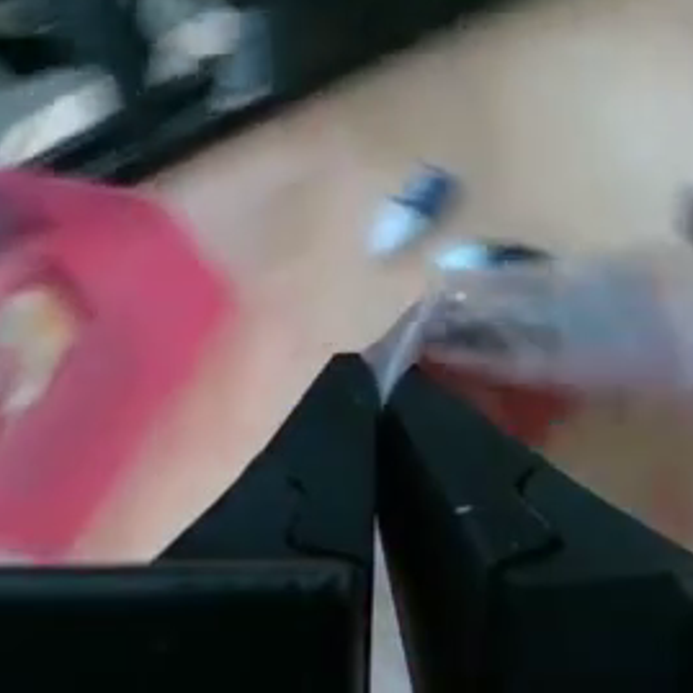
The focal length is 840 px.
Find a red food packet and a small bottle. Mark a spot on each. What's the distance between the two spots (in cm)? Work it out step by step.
Red food packet: at (14, 359), depth ≈ 46.4 cm
Small bottle: at (416, 207), depth ≈ 37.9 cm
Offset in the image plane ≈ 22.6 cm
Depth offset = 46.4 − 37.9 = 8.5 cm
Total distance = √(offset in the image plane² + depth offset²) = √(22.6² + 8.5²) = 24.1 cm
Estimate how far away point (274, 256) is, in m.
0.438
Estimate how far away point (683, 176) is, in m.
0.321
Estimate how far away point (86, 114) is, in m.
0.691
